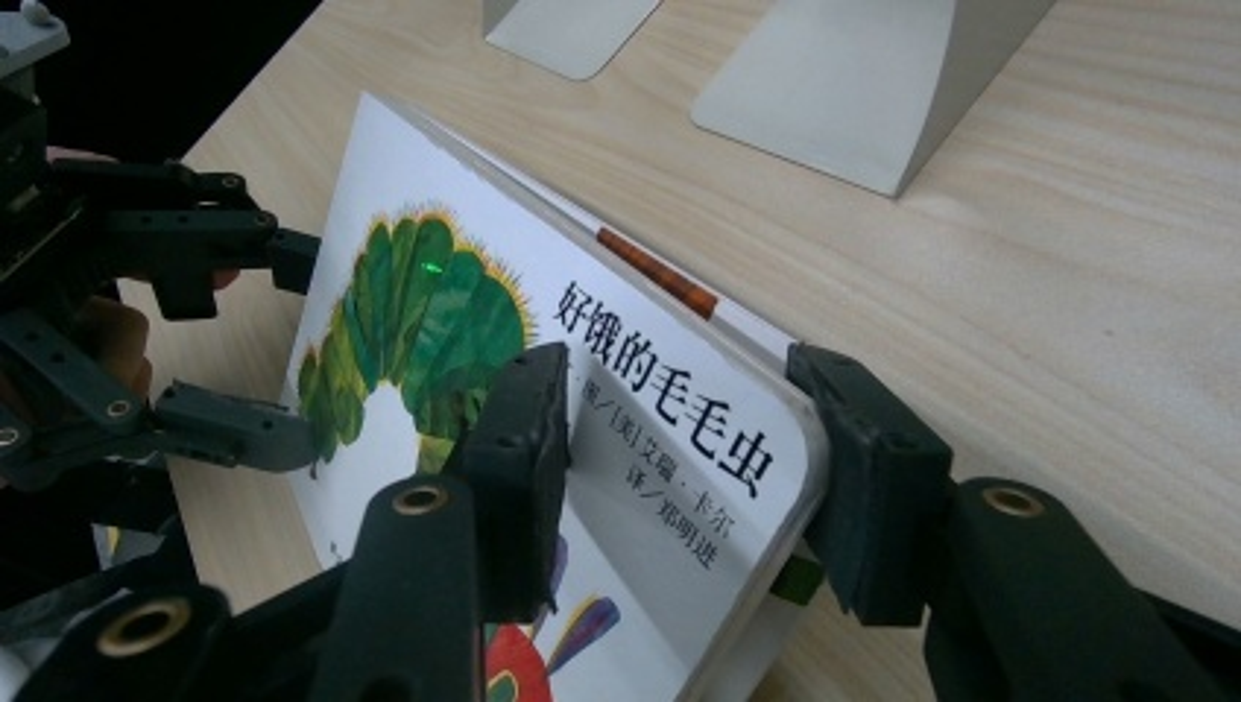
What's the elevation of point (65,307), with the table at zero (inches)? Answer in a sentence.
Relative to the table, the height of point (65,307) is 3.2 in.
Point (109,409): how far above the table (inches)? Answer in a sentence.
Relative to the table, the height of point (109,409) is 2.9 in.
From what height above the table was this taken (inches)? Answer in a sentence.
The lens's height over the table is 6.1 in.
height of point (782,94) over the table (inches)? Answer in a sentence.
Relative to the table, the height of point (782,94) is 0.0 in.
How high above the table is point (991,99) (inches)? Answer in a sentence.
Measured up from the table, point (991,99) is at 0.0 in.
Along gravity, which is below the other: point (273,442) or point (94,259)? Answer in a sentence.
Of point (273,442) and point (94,259), point (273,442) is lower.
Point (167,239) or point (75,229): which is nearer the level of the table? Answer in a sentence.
The one that's lower is point (167,239).
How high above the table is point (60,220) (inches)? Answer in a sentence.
Relative to the table, the height of point (60,220) is 3.6 in.
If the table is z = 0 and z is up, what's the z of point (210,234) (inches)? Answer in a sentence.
Point (210,234) is 2.3 in above the table.
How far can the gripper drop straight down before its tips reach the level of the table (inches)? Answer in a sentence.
The tool tip's height over the table is 2.3 in.
